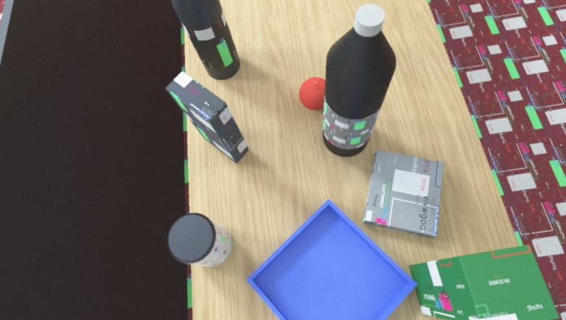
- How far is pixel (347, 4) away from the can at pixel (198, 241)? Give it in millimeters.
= 601
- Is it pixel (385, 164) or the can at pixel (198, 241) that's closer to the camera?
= can at pixel (198, 241)
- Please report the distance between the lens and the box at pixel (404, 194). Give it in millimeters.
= 567
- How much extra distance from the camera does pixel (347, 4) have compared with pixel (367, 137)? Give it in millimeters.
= 182
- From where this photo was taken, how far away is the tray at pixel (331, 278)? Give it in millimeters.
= 554
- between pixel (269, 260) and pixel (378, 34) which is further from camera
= pixel (269, 260)
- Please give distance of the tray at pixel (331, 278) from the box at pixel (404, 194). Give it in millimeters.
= 188
